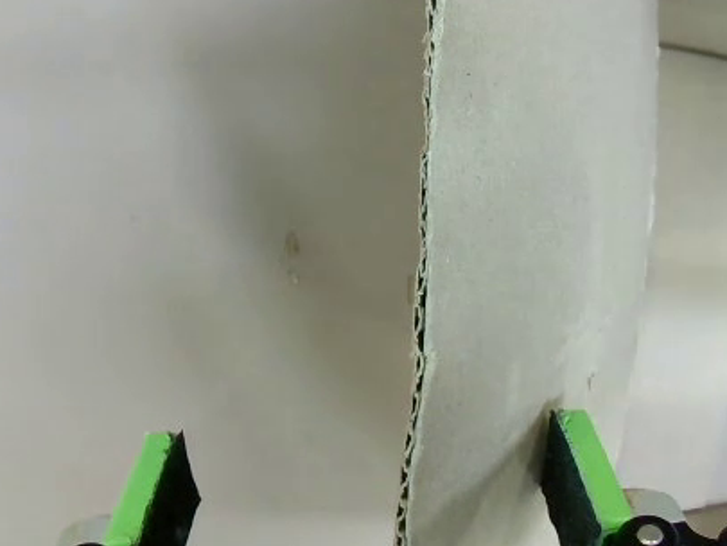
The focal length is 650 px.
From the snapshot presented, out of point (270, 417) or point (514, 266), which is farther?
point (270, 417)

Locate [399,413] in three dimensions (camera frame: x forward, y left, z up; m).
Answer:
(0.304, -0.017, -0.067)

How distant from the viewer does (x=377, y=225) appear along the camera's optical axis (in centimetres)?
28.7

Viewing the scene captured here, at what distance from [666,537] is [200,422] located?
0.789 feet

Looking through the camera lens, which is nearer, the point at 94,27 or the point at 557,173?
the point at 557,173

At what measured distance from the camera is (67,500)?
29.7cm

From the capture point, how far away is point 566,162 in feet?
0.436

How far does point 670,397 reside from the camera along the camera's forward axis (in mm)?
316

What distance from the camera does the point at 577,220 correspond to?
0.459 feet

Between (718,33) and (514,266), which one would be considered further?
(718,33)

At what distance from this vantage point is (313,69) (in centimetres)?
27.2

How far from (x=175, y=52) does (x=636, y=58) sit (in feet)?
0.630

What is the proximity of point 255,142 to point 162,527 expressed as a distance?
7.54 inches

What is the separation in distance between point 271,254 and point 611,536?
210 millimetres

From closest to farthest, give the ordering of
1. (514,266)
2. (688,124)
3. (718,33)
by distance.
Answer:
1. (514,266)
2. (718,33)
3. (688,124)

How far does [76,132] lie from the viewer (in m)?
0.267

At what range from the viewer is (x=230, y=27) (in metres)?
0.266

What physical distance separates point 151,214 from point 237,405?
0.096 meters

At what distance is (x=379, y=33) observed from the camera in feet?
0.893

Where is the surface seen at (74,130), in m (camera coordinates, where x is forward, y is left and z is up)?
(0.266, 0.129, 0.063)

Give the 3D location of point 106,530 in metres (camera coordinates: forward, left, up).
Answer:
(0.107, 0.046, -0.048)

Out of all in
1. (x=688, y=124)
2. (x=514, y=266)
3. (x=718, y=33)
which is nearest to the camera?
(x=514, y=266)

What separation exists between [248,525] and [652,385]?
0.217 metres
